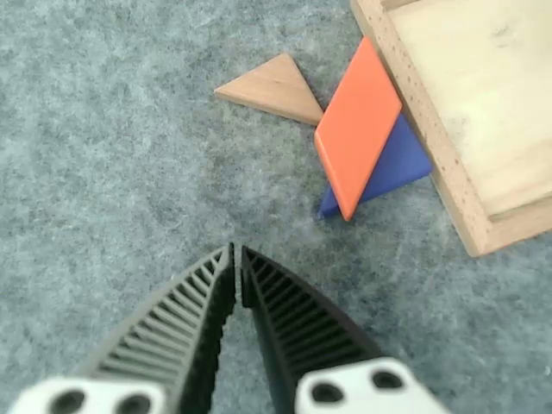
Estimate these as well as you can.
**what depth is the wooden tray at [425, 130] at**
The camera is 0.138m from the wooden tray at [425, 130].

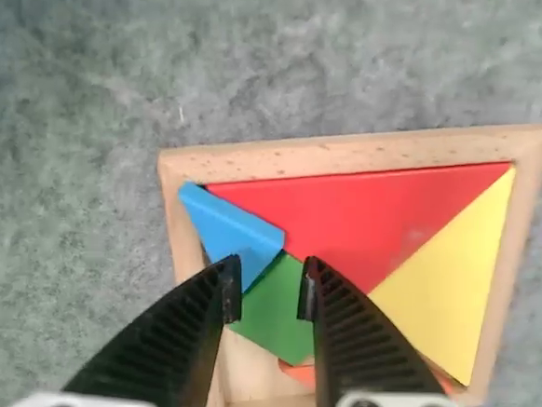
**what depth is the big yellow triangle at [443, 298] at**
The camera is 0.163m from the big yellow triangle at [443, 298].

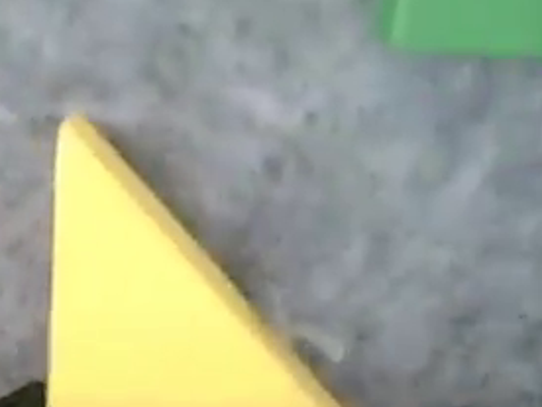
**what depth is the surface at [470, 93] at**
The camera is 0.104m from the surface at [470, 93].

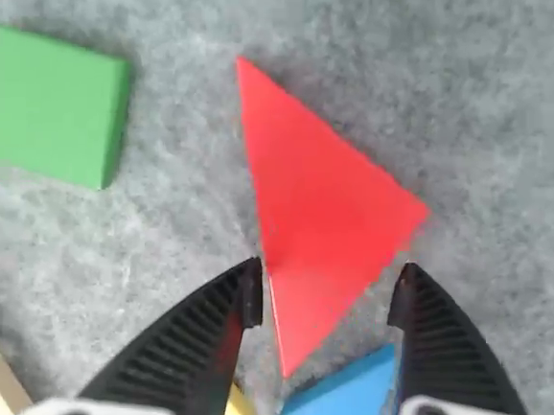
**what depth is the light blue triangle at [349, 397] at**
The camera is 0.143m from the light blue triangle at [349, 397].

